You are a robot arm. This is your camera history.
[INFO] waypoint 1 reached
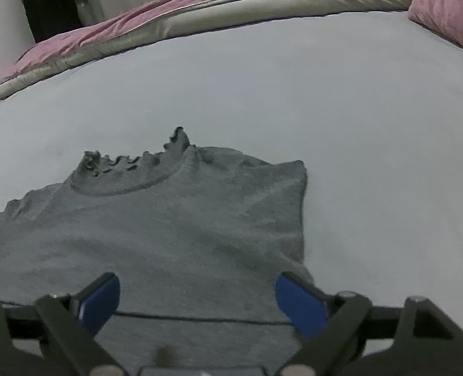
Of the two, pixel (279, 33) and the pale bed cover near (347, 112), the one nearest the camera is the pale bed cover near (347, 112).
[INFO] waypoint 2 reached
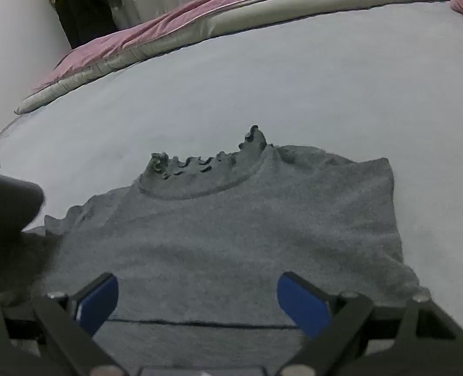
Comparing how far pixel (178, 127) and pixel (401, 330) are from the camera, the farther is pixel (178, 127).
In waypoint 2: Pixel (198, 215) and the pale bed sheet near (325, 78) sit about 283 mm from each other.
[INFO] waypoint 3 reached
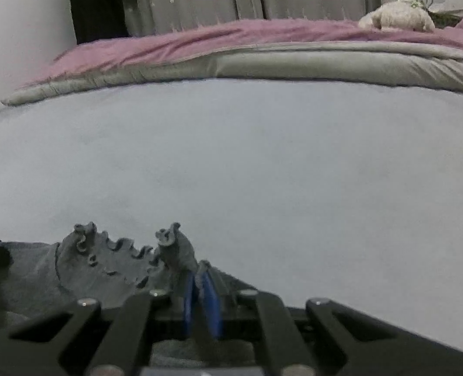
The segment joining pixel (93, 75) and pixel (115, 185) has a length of 676 mm.
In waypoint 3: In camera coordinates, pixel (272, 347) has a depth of 67 mm.
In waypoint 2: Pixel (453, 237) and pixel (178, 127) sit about 375 mm from each other.
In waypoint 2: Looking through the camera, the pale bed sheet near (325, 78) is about 424 mm away.
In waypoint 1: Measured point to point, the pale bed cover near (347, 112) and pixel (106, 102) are 425 mm apart.
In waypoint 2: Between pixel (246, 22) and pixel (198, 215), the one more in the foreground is pixel (198, 215).
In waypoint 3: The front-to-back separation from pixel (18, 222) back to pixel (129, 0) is 1663 mm.
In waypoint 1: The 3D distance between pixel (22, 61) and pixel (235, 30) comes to 1081 mm.
